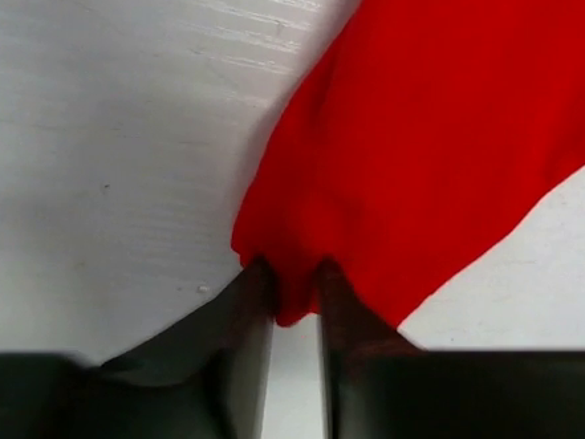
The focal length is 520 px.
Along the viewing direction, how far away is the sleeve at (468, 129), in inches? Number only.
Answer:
5.5
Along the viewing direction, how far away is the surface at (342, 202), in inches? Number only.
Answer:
5.6
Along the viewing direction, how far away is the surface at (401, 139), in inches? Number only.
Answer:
5.4
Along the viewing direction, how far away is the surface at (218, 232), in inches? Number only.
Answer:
5.7
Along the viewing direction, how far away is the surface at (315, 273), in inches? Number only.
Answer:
5.6
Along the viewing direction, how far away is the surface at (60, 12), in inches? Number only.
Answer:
4.2
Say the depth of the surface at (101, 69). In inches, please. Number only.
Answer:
4.5
